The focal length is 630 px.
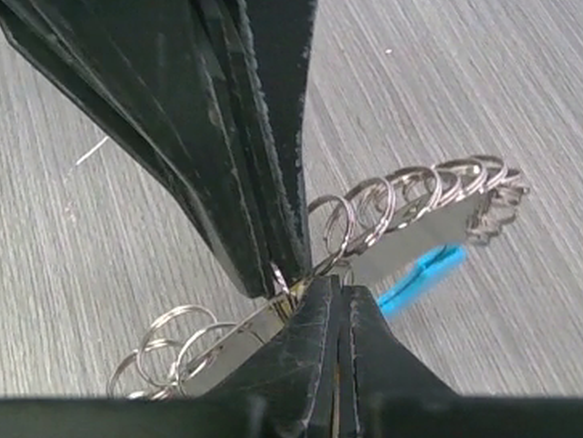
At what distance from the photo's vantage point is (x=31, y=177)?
0.339 metres

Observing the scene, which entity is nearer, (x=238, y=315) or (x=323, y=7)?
(x=238, y=315)

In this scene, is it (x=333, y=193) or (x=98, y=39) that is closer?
(x=98, y=39)

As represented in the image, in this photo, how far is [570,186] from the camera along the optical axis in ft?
1.155

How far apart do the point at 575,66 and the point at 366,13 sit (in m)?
0.141

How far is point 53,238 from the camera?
323 mm

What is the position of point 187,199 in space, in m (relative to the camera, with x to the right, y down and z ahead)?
(-0.022, -0.004, 0.136)

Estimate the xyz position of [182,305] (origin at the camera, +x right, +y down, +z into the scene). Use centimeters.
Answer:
(-5.1, 4.1, 30.5)

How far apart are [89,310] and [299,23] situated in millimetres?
241

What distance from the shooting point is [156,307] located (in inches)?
12.08

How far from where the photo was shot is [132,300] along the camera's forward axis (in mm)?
308

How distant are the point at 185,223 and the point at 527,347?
0.184m

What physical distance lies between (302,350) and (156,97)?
0.044 meters

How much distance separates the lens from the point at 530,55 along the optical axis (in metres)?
0.400

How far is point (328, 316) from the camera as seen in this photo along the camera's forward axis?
118 millimetres

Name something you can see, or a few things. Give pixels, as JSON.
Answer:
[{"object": "keyring", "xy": [419, 202]}, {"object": "blue tag", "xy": [419, 275]}]

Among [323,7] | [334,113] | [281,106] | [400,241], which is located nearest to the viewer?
[281,106]

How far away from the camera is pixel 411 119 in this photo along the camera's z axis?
14.52 inches
